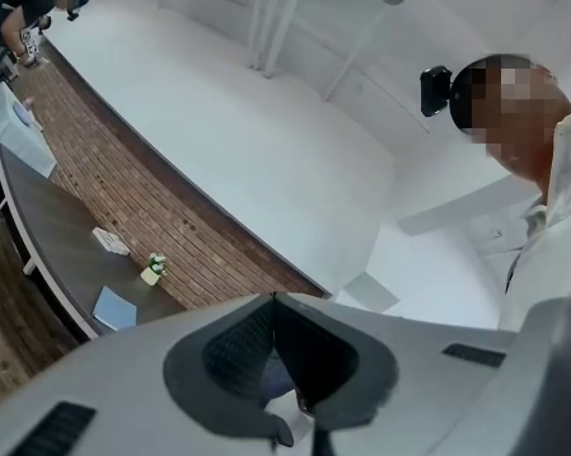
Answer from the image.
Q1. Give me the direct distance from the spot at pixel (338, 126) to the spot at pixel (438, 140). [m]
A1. 0.98 meters

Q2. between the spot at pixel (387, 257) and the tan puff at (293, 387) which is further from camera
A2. Not in frame

